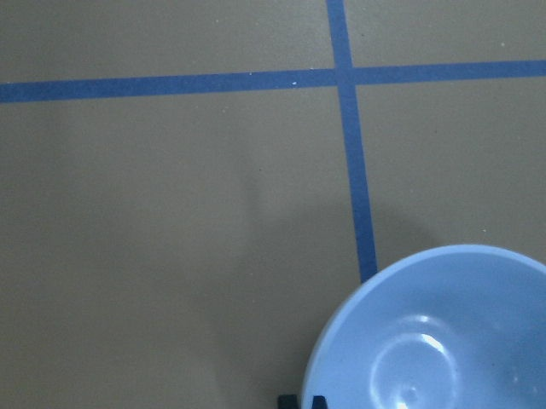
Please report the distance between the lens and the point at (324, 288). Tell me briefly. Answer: Maybe 20.6 cm.
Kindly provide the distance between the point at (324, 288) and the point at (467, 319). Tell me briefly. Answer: roughly 7.0 cm
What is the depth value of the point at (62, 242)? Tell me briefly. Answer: About 19.2 cm.
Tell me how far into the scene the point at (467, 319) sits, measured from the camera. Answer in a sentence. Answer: The point at (467, 319) sits about 19.0 cm away.
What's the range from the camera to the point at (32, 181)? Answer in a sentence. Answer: I'd estimate 19.2 cm.
